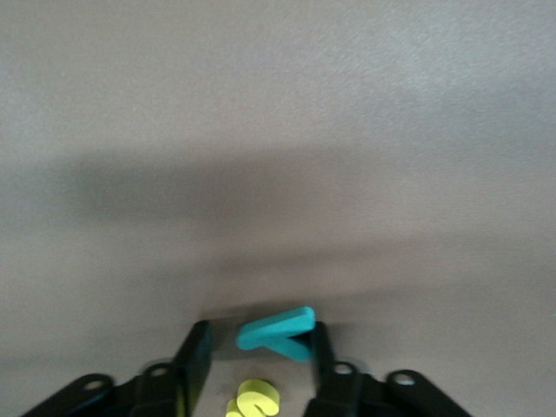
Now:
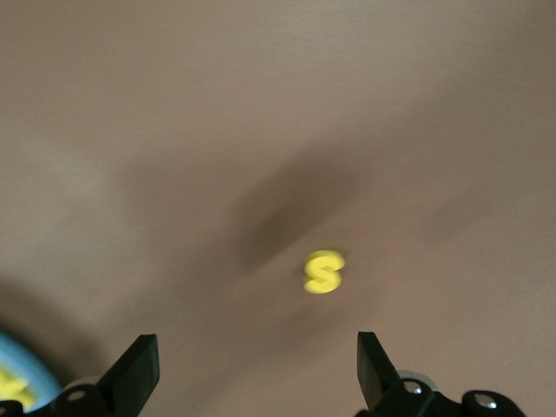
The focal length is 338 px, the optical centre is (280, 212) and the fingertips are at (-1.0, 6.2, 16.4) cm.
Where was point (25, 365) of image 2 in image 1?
out of view
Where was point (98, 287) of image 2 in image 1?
out of view
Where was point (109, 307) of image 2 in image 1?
out of view
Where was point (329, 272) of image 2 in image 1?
[261, 413]
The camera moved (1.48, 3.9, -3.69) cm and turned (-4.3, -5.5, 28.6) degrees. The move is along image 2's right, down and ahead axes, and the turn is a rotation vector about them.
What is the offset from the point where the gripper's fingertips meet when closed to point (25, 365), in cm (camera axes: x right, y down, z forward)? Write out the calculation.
Same point in image 1: out of view, so can't triangulate
Depth by eye ≈ 20.5 cm
Right of the camera ≈ -15.6 cm
Down from the camera ≈ 9.4 cm
From the fingertips = (right, down, depth) - fingertips = (-15.6, 9.4, 20.5) - (-1.0, 6.2, 16.4) = (-14.6, 3.2, 4.1) cm
Would closing now pinch that exact spot? no
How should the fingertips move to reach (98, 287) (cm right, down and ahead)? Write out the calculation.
Same point in image 1: out of view, so can't triangulate
Depth by eye ≈ 20.2 cm
Right of the camera = (x - centre x) · depth / focal length = (98 - 280) · 20.2 / 338 = -10.9 cm
Down from the camera = (y - centre y) · depth / focal length = (287 - 212) · 20.2 / 338 = 4.5 cm
From the fingertips = (right, down, depth) - fingertips = (-10.9, 4.5, 20.2) - (-1.0, 6.2, 16.4) = (-9.9, -1.7, 3.8) cm
Would closing now pinch that exact spot? no
